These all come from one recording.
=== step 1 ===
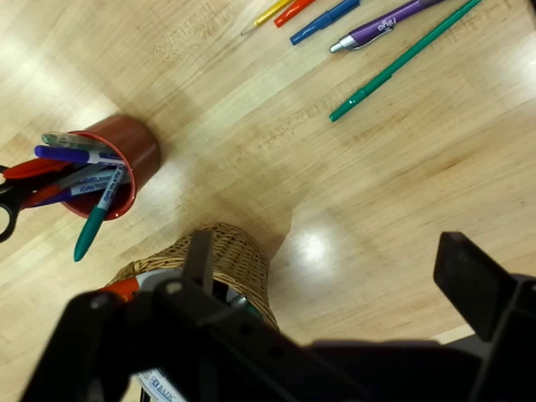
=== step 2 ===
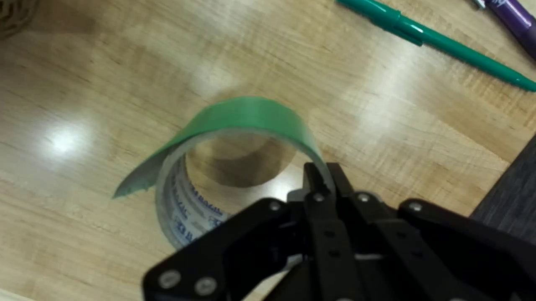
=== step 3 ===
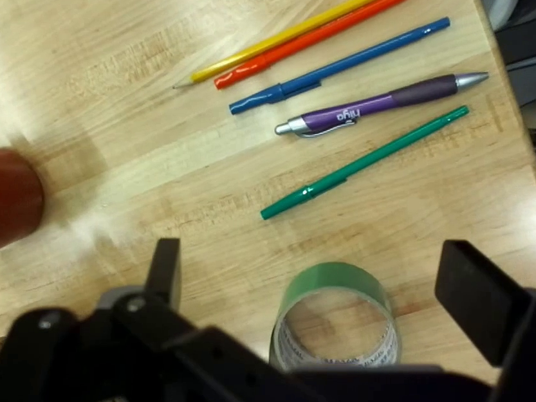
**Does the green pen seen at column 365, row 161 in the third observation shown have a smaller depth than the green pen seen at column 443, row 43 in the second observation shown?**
No

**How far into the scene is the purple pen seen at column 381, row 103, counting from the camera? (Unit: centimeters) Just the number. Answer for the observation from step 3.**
31.9

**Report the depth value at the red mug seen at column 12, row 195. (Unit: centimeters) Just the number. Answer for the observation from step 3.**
33.4

